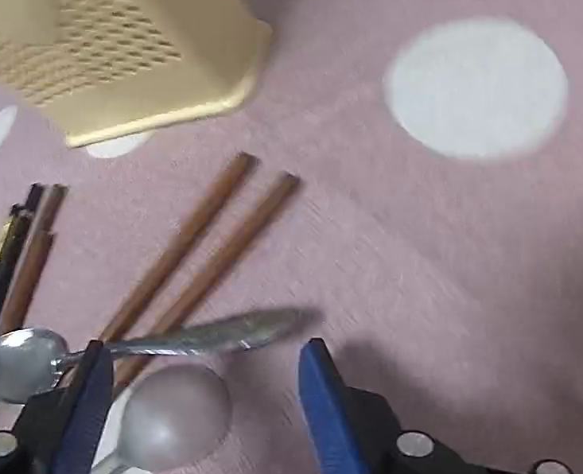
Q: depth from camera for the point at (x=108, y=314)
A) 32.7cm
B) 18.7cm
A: B
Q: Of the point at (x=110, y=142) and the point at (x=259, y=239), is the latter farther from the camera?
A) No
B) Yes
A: A
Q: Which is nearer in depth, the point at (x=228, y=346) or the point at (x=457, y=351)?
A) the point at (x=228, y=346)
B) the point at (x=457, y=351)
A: B
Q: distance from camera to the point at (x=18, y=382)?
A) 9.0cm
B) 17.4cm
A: B
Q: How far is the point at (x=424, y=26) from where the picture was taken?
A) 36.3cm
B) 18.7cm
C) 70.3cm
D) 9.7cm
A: B
